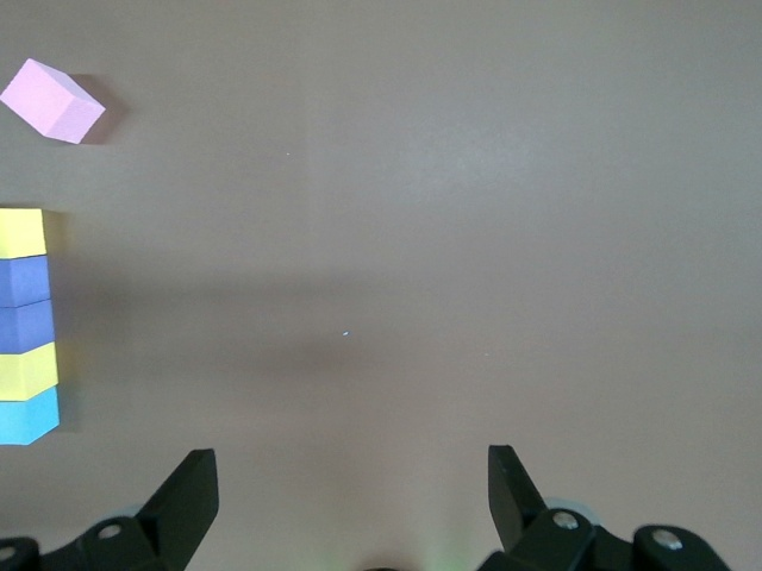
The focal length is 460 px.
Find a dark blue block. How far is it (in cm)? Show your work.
Pixel: (25, 284)
Edges: (22, 258), (25, 304)
Span in the image = sqrt((25 - 22)^2 + (304 - 258)^2) = 46 px
Real span ≈ 5.9 cm
Distance = focal length * real span / span in the image = 460 * 5.9 / 46 = 59.0 cm
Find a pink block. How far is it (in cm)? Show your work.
Pixel: (43, 95)
Edges: (32, 126), (70, 79)
Span in the image = sqrt((70 - 32)^2 + (126 - 79)^2) = 60 px
Real span ≈ 7.3 cm
Distance = focal length * real span / span in the image = 460 * 7.3 / 60 = 56.0 cm
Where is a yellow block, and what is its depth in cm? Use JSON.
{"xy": [27, 374], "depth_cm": 58.5}
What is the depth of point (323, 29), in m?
0.563
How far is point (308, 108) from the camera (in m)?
0.579
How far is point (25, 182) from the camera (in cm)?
59.6
